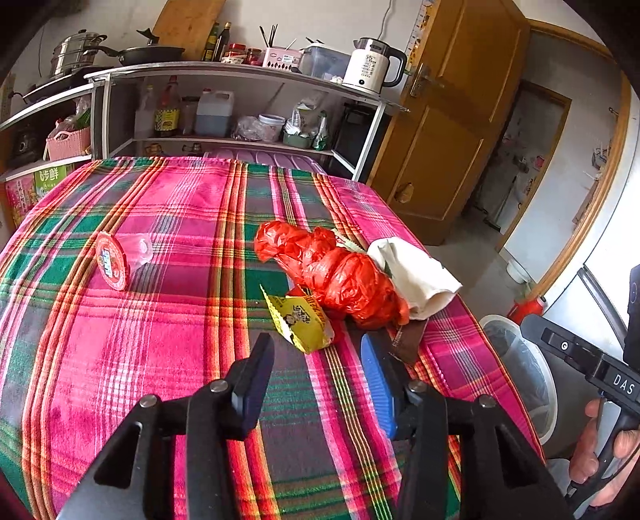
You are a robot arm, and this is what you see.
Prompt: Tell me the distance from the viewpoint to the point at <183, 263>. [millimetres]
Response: Its depth is about 189 millimetres.

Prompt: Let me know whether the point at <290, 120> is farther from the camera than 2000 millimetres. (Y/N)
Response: N.

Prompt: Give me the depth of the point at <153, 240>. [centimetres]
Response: Close to 19.6 centimetres.

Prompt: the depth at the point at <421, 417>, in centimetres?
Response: Looks like 6.0 centimetres.

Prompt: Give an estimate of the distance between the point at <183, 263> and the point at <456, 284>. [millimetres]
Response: approx 252 millimetres

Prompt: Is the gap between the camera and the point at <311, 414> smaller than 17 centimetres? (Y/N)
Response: Y.

